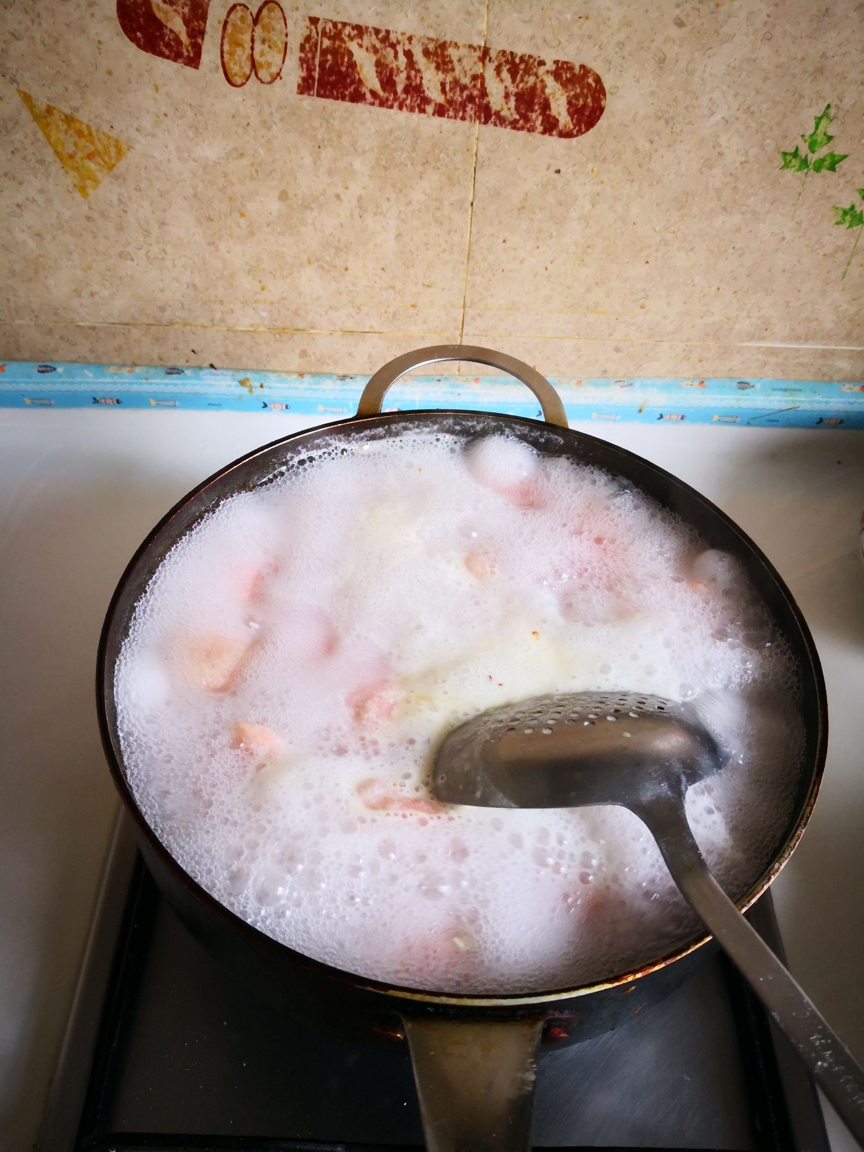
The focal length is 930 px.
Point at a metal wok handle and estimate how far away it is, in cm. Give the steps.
Location: (461, 354)
Edges: (375, 372), (549, 381)
Apparent size = √((549 - 375)² + (381 - 372)²) = 174 px
Actual size ≈ 10.2 cm
Distance from the camera = focal length × actual size / apparent size = 930 × 10.2 / 174 = 54.5 cm
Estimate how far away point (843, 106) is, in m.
0.554
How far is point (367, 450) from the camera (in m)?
0.579
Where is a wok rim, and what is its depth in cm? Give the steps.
Location: (441, 996)
Edges: (101, 713), (821, 777)
Apparent size = √((821 - 101)² + (777 - 713)²) = 723 px
Actual size ≈ 29.7 cm
Distance from the camera = focal length × actual size / apparent size = 930 × 29.7 / 723 = 38.2 cm
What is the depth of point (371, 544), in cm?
56.6
